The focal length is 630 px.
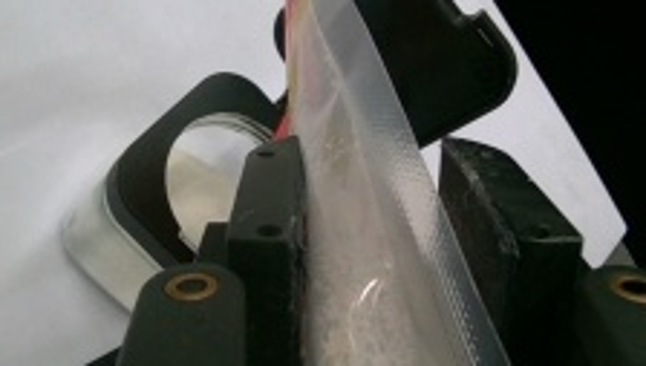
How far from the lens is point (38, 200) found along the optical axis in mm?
259

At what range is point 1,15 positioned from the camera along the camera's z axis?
0.891 feet

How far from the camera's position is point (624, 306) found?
2.83 inches

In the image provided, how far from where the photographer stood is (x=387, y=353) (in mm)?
82

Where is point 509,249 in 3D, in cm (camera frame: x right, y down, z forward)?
(2.5, 0.9, 8.3)

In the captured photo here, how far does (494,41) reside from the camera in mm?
202

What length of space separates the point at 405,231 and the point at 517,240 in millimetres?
15

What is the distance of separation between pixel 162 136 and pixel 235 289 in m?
0.15

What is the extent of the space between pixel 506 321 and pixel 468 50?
137 mm

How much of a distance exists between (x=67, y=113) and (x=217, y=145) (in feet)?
0.24

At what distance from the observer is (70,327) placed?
25.2 cm

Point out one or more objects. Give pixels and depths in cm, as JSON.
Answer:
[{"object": "black-lidded round container", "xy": [197, 174], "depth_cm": 30.5}]

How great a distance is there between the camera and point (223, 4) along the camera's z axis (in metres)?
0.34

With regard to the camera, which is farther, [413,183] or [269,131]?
[269,131]

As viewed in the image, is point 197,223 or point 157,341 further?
point 197,223

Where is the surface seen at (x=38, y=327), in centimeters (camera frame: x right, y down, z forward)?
(-11.3, 5.7, 24.5)

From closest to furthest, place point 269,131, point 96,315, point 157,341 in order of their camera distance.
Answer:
1. point 157,341
2. point 269,131
3. point 96,315

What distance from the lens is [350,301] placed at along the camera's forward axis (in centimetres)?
8.8
